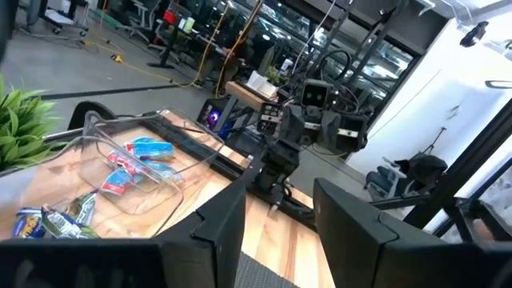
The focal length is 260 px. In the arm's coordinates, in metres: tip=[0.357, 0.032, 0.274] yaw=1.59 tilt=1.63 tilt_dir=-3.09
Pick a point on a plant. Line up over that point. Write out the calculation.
Plant: at (26, 125)
Going straight down, the gripper lands: below the picture
Error right in the picture ~ -0.237 m
Error up in the picture ~ 0.187 m
Picture right, in the arm's axes = (cos(yaw), sin(yaw)) = (cos(1.59), sin(1.59)) = (-0.019, 1.000)
Picture up, in the arm's axes = (-sin(yaw), cos(yaw)) = (-1.000, -0.019)
Move = error right * picture right + error up * picture up = -0.237 * (-0.019, 1.000) + 0.187 * (-1.000, -0.019) = (-0.182, -0.241) m
Goal = tip + move = (0.357, 0.032) + (-0.182, -0.241) = (0.175, -0.209) m
Length of the move = sqrt((-0.182)**2 + (-0.241)**2) = 0.302 m
Lined up before moving (within 0.02 m)? 0.302 >= 0.02, so no
